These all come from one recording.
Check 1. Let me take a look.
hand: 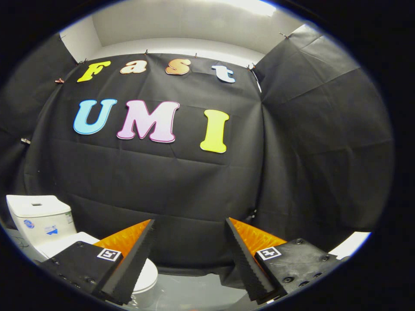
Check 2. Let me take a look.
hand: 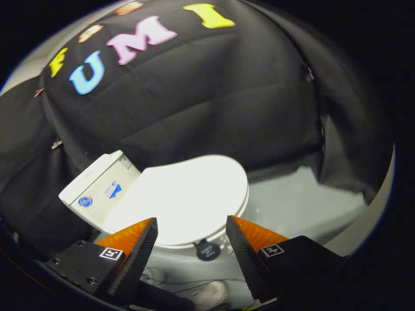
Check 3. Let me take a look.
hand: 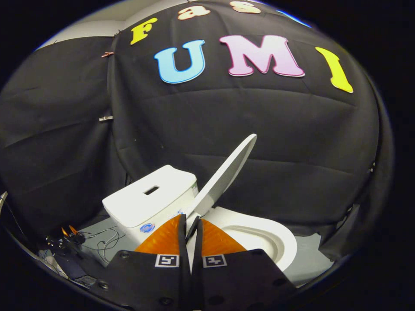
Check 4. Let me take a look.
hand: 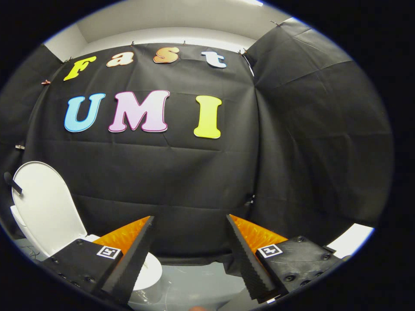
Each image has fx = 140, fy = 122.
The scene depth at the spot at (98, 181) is 59 cm.
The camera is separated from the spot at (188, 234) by 68 cm.
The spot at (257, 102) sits 88 cm from the camera.
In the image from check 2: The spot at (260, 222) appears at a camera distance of 56 cm.
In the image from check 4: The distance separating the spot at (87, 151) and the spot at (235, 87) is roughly 104 cm.
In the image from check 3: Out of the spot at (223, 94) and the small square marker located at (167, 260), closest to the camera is the small square marker located at (167, 260).
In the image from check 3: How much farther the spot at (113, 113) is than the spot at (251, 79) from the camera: 32 cm.
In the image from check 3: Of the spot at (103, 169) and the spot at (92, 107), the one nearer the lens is the spot at (92, 107).
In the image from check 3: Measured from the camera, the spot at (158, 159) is 93 cm away.
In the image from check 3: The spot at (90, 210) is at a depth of 76 cm.
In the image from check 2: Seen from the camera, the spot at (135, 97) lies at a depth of 60 cm.
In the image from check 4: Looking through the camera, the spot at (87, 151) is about 59 cm away.
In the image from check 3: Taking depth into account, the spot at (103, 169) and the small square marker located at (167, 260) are 111 cm apart.
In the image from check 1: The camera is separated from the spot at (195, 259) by 65 cm.
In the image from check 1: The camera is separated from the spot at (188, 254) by 64 cm.
